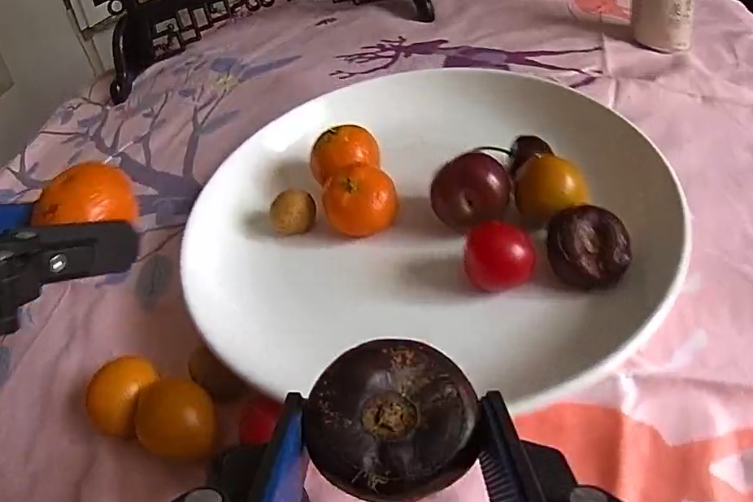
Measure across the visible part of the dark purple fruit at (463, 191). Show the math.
Physical span ≈ 4.0 cm
Edge pixels: (431, 202), (510, 176)
Apparent span = √((510 - 431)² + (202 - 176)²) = 83 px
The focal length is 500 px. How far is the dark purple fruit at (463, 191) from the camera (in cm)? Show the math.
Depth = focal length × physical span / apparent span = 500 × 4.0 / 83 = 24.1 cm
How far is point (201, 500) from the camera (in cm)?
7.3
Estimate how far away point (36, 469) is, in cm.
19.3
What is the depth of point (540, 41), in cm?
41.7
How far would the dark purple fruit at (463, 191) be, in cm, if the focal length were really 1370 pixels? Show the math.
Depth = focal length × physical span / apparent span = 1370 × 4.0 / 83 = 66.0 cm
